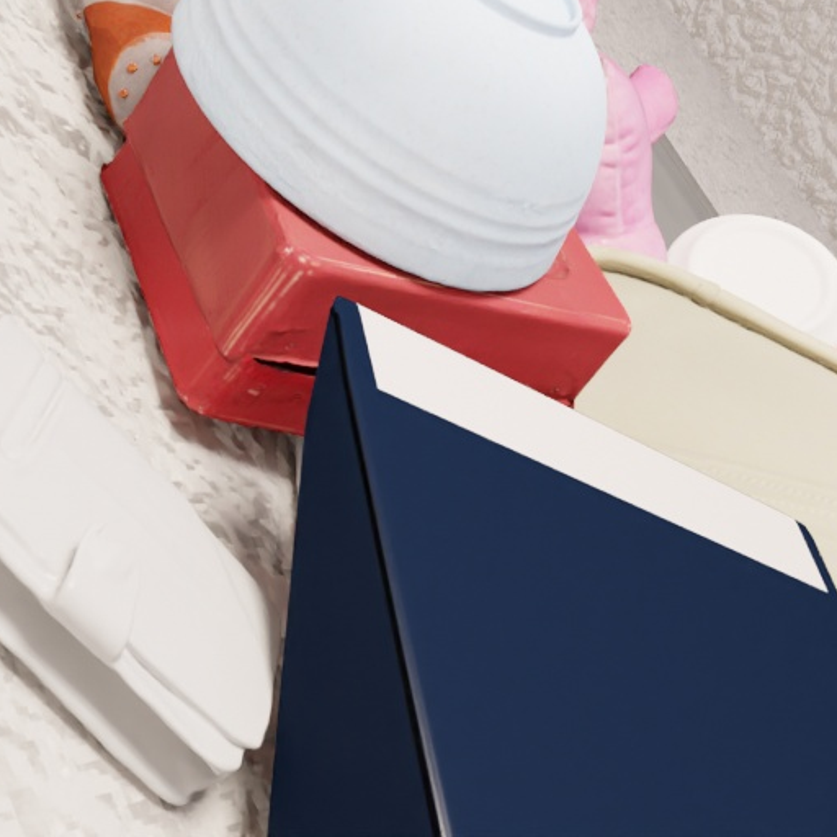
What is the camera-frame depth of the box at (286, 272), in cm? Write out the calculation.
Opposite edges: (102, 172), (587, 386)
Real size across the view: about 18.4 cm
Apparent size = sqrt((587 - 102)^2 + (386 - 172)^2) = 530 px
Focal length: about 1500 px
Distance = focal length * real size / apparent size = 1500 * 18.4 / 530 = 52.1 cm
